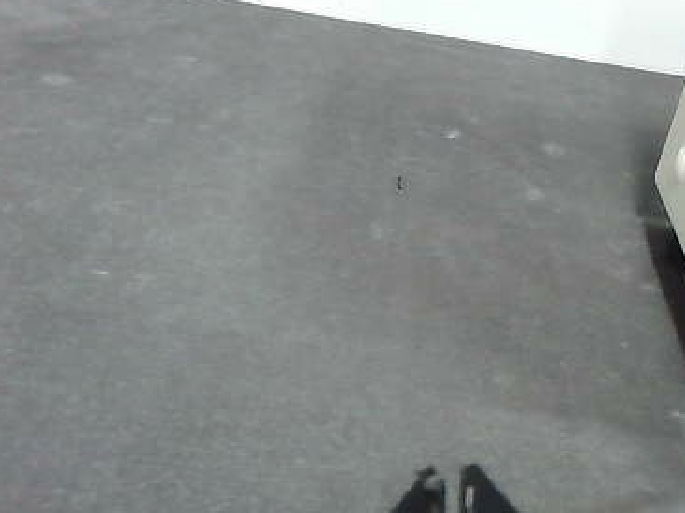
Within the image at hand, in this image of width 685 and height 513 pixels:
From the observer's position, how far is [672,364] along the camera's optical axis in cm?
34.0

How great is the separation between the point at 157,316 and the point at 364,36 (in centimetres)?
39.0

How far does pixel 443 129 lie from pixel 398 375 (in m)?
0.248

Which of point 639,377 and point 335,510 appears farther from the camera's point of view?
point 639,377

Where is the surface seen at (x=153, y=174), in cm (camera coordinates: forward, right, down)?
(44.2, -9.3, -4.1)

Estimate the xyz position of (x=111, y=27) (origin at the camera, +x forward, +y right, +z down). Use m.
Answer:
(0.618, -0.156, -0.157)

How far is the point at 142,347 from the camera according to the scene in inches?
12.80

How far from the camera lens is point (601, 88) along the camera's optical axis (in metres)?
0.627

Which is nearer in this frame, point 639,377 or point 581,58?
point 639,377

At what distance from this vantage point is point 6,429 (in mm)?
285

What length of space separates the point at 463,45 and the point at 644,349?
0.392 meters

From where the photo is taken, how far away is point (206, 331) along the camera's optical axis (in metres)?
0.337

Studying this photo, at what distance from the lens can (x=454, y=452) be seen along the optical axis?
28.9 centimetres

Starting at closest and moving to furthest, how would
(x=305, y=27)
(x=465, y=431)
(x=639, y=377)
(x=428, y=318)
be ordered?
(x=465, y=431) < (x=639, y=377) < (x=428, y=318) < (x=305, y=27)

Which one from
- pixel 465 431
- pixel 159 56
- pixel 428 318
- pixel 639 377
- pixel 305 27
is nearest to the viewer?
pixel 465 431

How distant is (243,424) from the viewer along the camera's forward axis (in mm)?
294

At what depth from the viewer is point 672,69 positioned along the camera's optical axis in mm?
677

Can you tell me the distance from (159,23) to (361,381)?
0.408 meters

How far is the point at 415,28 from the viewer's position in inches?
27.38

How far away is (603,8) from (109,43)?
36.9cm

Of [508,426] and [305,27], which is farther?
[305,27]

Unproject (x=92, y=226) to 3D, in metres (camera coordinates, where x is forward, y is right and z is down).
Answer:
(0.395, -0.109, -0.013)

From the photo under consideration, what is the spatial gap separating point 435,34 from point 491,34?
0.046 metres
